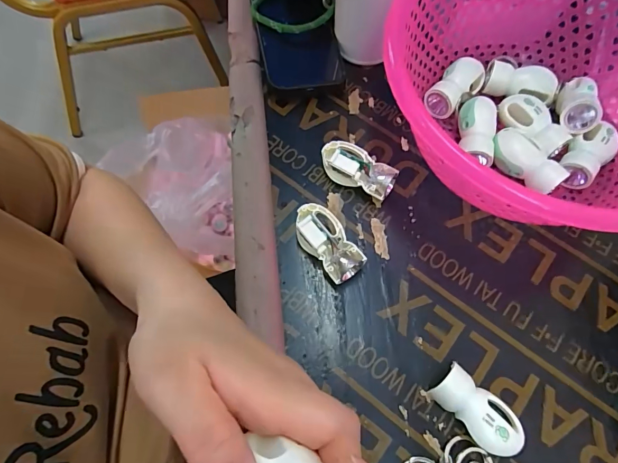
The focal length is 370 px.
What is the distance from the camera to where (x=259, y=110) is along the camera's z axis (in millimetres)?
349

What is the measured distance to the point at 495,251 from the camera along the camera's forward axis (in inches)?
11.89

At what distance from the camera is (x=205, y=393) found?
0.14 metres

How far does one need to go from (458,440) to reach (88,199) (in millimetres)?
328

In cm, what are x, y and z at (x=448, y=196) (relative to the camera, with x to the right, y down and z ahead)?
(12.3, -3.0, 32.3)

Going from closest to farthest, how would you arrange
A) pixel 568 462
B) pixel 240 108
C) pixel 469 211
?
pixel 568 462 → pixel 469 211 → pixel 240 108

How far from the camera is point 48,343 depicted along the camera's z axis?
214 mm

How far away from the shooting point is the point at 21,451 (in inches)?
7.51

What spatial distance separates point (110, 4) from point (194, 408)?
1.05m

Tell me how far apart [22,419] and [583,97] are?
444mm

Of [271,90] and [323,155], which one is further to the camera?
[271,90]

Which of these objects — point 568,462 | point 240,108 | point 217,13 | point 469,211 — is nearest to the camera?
point 568,462

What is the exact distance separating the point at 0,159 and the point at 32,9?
0.90 meters

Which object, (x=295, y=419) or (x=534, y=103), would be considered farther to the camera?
(x=534, y=103)

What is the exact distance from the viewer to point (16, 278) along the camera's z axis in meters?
0.21

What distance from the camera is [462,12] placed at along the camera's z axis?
339 mm

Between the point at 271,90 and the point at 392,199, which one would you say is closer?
the point at 392,199

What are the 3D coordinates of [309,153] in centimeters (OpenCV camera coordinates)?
(0.1, -7.1, 34.4)

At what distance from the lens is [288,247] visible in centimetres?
30.8

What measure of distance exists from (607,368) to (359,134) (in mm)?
273

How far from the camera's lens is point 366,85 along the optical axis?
37.6 cm

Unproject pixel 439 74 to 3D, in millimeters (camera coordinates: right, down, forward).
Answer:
(126, -152, 361)

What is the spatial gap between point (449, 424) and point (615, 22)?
0.37 metres
